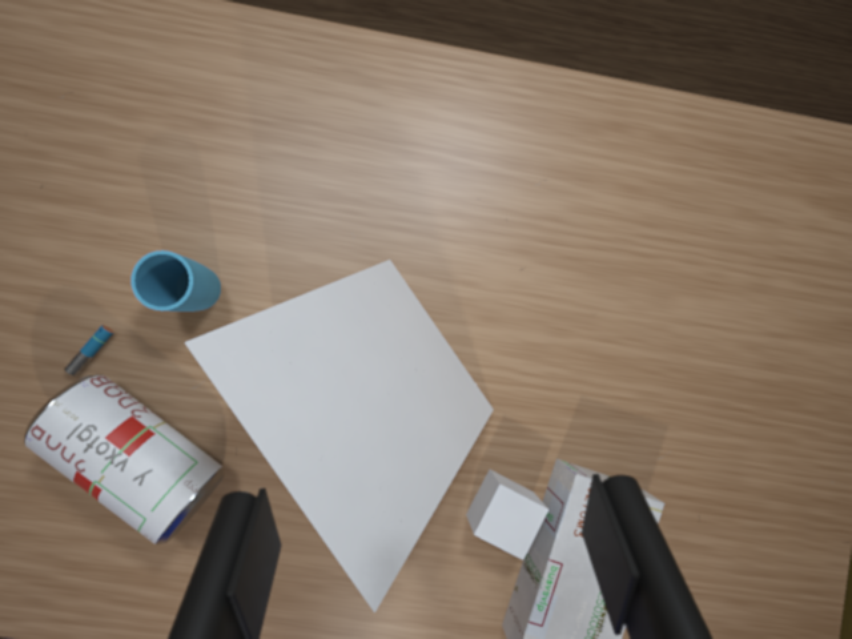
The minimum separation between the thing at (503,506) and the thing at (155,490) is 19.4 cm.
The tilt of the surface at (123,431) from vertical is 46 degrees.
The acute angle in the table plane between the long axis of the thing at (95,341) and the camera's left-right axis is 50 degrees.
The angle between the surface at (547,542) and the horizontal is 89 degrees.
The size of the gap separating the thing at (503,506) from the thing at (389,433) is 3.9 cm.
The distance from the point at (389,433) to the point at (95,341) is 25.7 cm.
